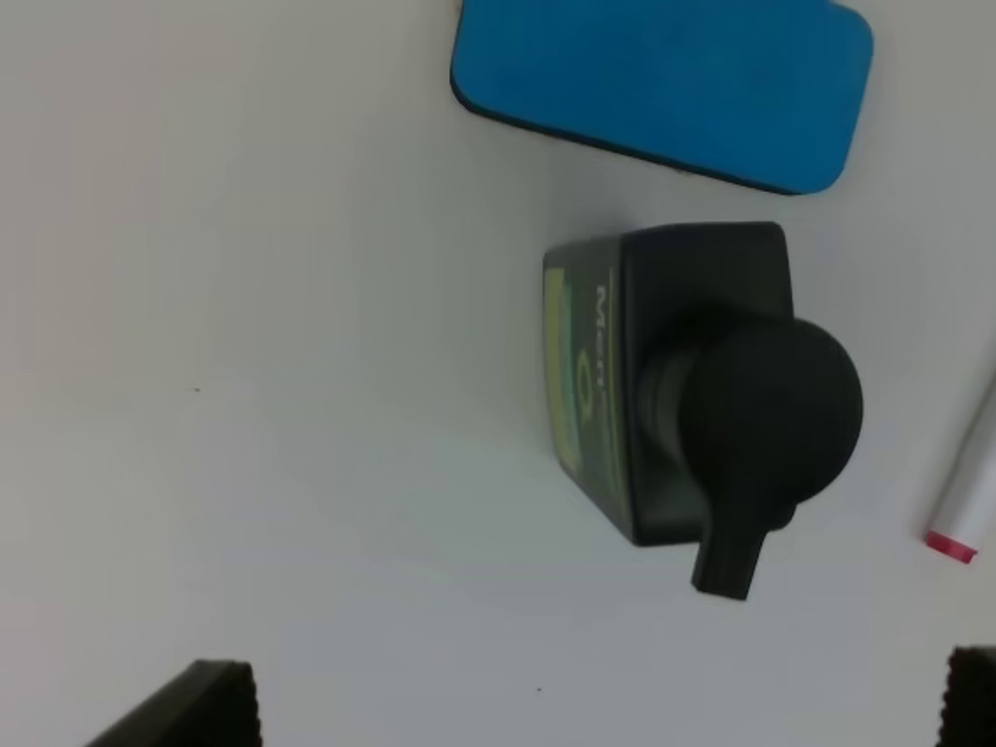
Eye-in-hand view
With a gradient filter shading the lower part of the frame, which of the dark green pump bottle at 708,408 or the blue eraser receives heavier shading?
A: the dark green pump bottle
B: the blue eraser
A
Suppose a robot must pull the blue eraser, not push it, so it lines up with the image centre. Which side of the blue eraser should the gripper hold, right or left?
A: left
B: right
A
If a depth cutoff kept only the closer of the dark green pump bottle at 708,408 and the blue eraser, would the dark green pump bottle at 708,408 be kept?
A: no
B: yes
B
Suppose the dark green pump bottle at 708,408 and the blue eraser were aligned directly in front of the lens, one behind the other. Which would hide the other, the blue eraser or the dark green pump bottle at 708,408?
A: the dark green pump bottle
B: the blue eraser
A
